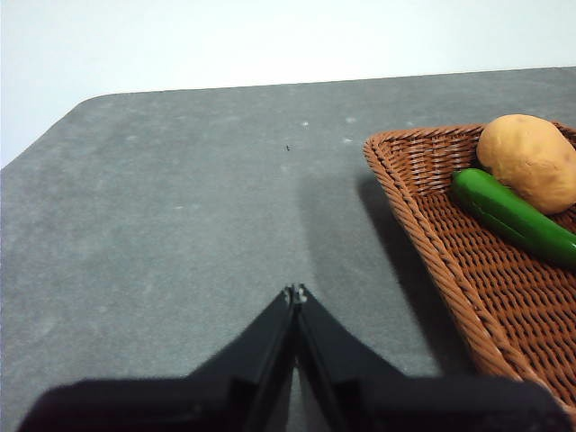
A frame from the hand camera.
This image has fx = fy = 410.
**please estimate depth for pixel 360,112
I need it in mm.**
~603 mm

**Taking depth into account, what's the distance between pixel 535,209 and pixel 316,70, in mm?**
~529 mm

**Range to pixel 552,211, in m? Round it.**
~0.33 m

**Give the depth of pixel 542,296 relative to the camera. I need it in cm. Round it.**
~27 cm

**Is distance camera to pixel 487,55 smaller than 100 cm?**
yes

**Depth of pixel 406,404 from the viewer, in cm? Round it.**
~5 cm

